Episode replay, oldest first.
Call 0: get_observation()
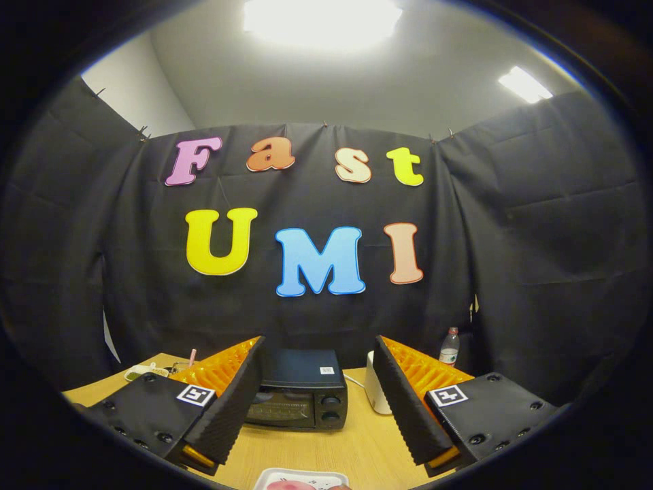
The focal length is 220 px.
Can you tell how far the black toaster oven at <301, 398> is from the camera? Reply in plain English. Relative to the camera, the black toaster oven at <301, 398> sits at a depth of 0.316 m.
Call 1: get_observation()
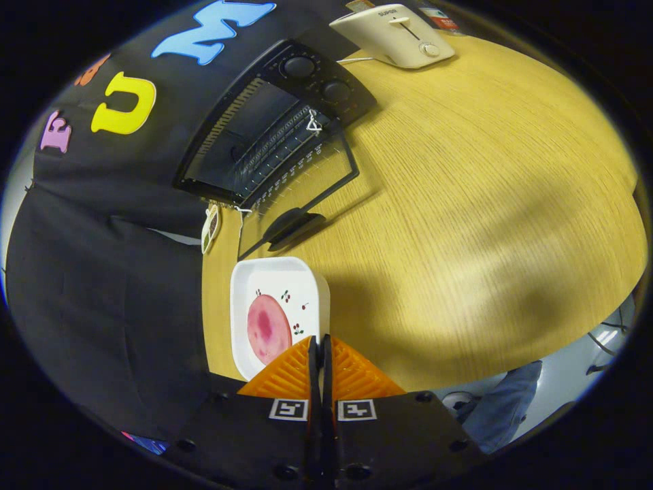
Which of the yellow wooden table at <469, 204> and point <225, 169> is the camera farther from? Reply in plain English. Between the yellow wooden table at <469, 204> and point <225, 169>, the object deeper in the scene is point <225, 169>.
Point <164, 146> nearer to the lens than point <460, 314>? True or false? False
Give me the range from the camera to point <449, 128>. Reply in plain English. By my estimate, point <449, 128> is 0.183 m from the camera.
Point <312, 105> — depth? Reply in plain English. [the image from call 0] Measured from the camera, point <312, 105> is 2.095 m away.
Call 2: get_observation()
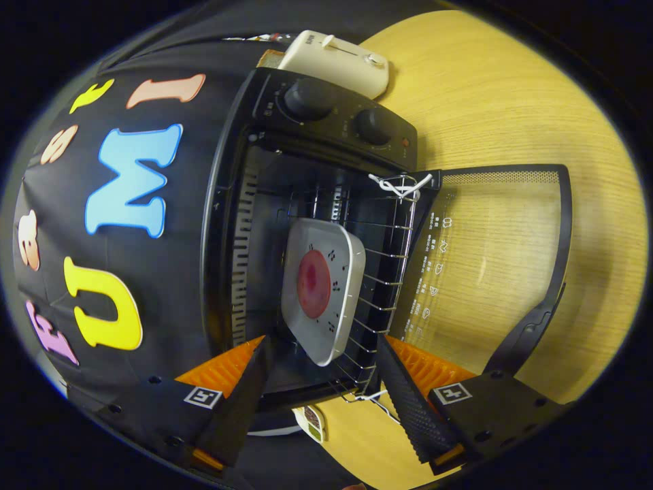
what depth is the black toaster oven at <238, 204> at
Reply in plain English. The estimated depth of the black toaster oven at <238, 204> from the camera is 0.129 m.
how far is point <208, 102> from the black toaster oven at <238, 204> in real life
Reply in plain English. The distance separating the black toaster oven at <238, 204> and point <208, 102> is roughly 0.705 m.
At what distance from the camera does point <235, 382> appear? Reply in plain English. The camera is separated from point <235, 382> by 0.078 m.
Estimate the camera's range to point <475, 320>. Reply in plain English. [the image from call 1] The distance from the camera to point <475, 320> is 0.142 m.
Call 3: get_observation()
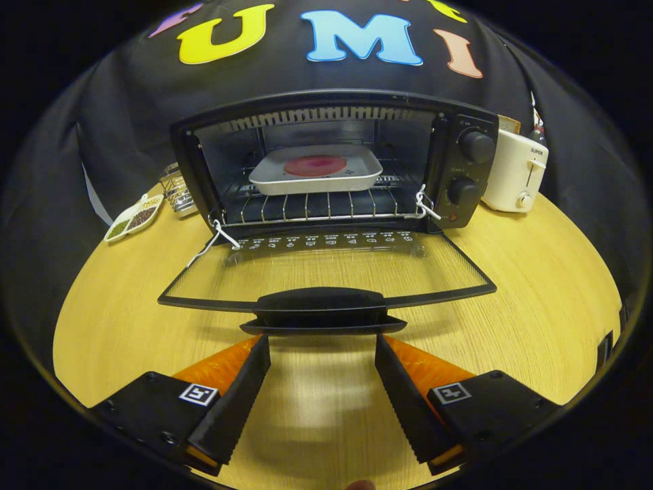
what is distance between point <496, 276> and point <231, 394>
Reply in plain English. Between point <496, 276> and point <231, 394>, the distance is 0.278 m.
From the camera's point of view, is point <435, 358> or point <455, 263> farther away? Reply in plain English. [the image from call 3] Of the two, point <455, 263> and point <435, 358>, the farther is point <455, 263>.
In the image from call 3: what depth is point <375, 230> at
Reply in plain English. The depth of point <375, 230> is 0.259 m.
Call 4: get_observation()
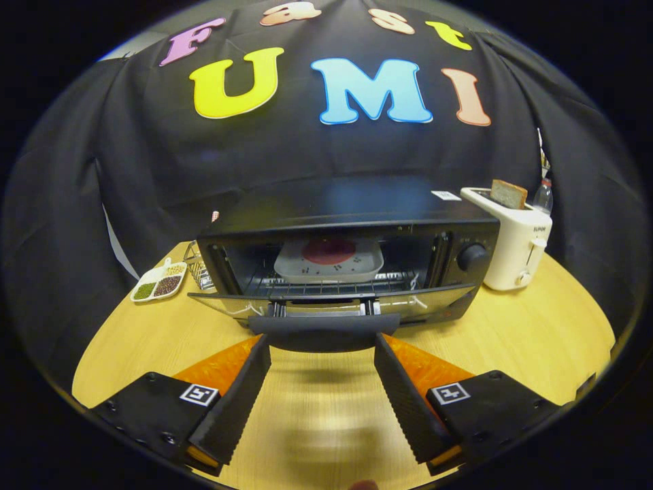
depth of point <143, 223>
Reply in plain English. The range from the camera to point <143, 223> is 0.629 m.
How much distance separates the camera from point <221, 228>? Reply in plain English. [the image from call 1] The camera sees point <221, 228> at a depth of 0.605 m.
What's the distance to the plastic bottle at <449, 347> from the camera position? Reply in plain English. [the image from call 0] The estimated depth of the plastic bottle at <449, 347> from the camera is 0.531 m.
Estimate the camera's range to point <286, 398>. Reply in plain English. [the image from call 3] Point <286, 398> is at a depth of 0.132 m.
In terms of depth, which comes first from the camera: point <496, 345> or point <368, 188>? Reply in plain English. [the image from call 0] Measured from the camera, the closer of point <496, 345> and point <368, 188> is point <496, 345>.
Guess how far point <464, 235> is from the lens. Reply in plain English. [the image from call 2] The distance between the camera and point <464, 235> comes out to 0.160 m.
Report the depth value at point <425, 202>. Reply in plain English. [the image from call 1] The depth at point <425, 202> is 0.199 m.
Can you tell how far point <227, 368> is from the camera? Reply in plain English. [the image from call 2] The distance between the camera and point <227, 368> comes out to 0.091 m.
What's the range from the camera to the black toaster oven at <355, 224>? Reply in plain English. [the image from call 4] The distance between the lens and the black toaster oven at <355, 224> is 0.201 m.
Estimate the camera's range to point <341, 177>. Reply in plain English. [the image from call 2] The depth of point <341, 177> is 0.196 m.
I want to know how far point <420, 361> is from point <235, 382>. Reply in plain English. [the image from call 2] Measured point to point, point <420, 361> and point <235, 382> are 0.096 m apart.
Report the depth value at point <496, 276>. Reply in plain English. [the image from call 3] Along the camera's viewing axis, point <496, 276> is 0.203 m out.
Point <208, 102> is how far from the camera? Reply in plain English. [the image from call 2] Measured from the camera, point <208, 102> is 0.496 m away.
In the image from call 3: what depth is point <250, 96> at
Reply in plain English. Along the camera's viewing axis, point <250, 96> is 0.146 m out.
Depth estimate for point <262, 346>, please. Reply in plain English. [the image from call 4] The range from the camera to point <262, 346> is 0.126 m.
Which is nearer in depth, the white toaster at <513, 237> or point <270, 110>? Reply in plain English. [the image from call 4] Between point <270, 110> and the white toaster at <513, 237>, the nearer to the camera turns out to be the white toaster at <513, 237>.
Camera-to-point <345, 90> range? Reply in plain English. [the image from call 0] In camera coordinates, point <345, 90> has a depth of 1.853 m.
